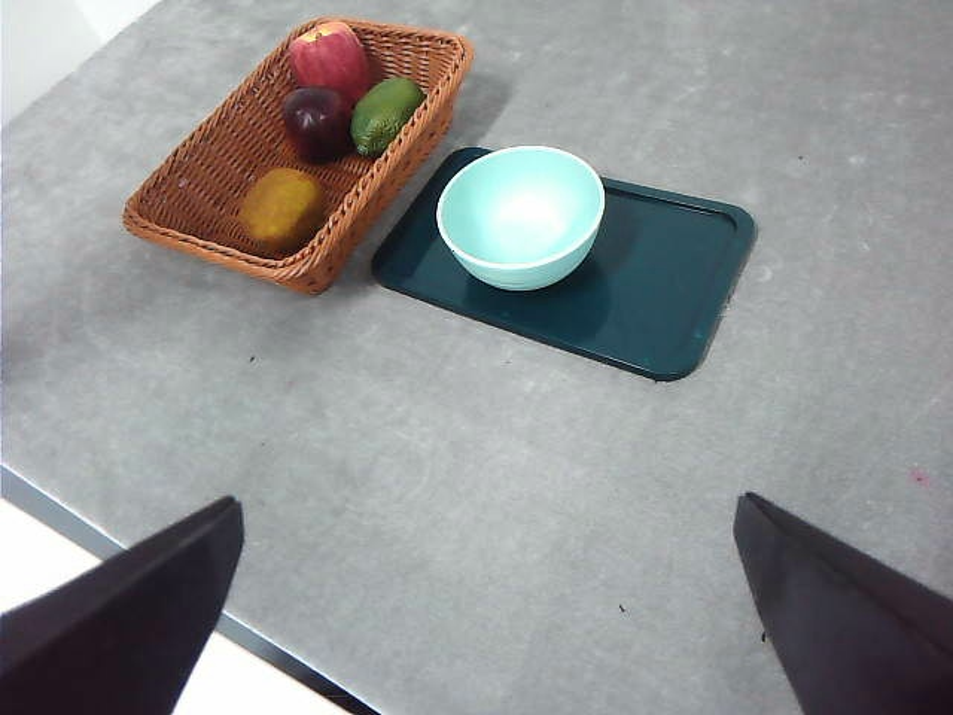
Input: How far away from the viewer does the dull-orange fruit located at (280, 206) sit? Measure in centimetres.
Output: 52.2 cm
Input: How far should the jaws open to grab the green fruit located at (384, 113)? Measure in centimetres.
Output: 4.3 cm
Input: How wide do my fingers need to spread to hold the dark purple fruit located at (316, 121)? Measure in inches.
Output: 2.1 in
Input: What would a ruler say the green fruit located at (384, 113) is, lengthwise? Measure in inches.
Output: 2.9 in
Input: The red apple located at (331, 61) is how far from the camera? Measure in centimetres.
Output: 59.0 cm
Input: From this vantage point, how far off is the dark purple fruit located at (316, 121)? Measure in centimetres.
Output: 56.5 cm
